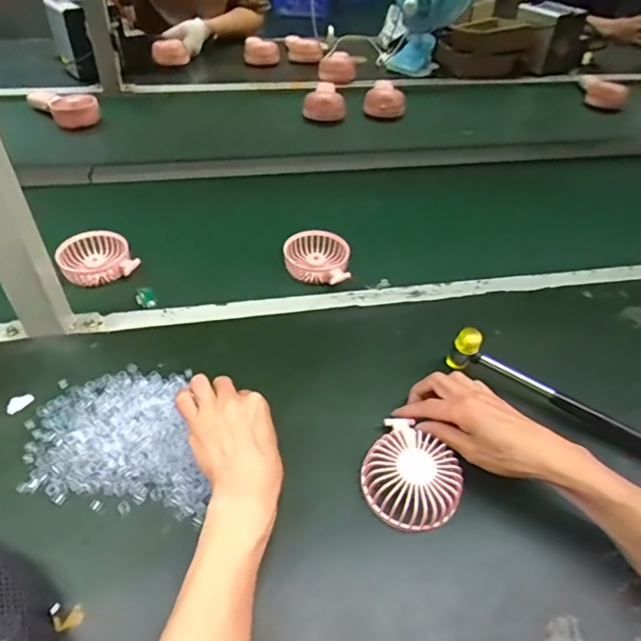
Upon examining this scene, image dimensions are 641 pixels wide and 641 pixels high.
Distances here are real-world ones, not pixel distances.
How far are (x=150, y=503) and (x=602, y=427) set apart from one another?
440mm

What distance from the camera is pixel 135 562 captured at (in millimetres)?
414

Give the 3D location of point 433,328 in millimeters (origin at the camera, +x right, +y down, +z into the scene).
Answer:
(135, 10, 603)

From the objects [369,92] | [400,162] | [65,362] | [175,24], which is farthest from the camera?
[175,24]

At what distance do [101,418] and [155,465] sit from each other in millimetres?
78

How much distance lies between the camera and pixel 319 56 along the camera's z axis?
135.8cm

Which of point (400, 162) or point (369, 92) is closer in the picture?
point (400, 162)

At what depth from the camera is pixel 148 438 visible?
0.47 meters

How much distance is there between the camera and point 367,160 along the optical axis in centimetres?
93.2

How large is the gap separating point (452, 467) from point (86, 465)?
1.075 feet

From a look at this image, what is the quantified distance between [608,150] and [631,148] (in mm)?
60

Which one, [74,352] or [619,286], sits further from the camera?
[619,286]

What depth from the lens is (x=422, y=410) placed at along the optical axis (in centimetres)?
48.5

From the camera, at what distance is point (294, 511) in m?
0.55

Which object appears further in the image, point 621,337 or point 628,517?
point 621,337

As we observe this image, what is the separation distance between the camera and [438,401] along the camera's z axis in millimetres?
474

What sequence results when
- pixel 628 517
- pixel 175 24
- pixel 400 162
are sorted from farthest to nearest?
1. pixel 175 24
2. pixel 400 162
3. pixel 628 517

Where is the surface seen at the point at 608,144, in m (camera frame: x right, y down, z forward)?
(0.575, -0.350, 1.013)

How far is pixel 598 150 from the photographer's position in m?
1.02

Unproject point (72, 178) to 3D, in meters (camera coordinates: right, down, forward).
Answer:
(-0.418, -0.239, 0.856)

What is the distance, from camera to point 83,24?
3.479 ft

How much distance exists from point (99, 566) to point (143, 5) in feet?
4.67

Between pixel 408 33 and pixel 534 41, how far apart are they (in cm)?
32.5
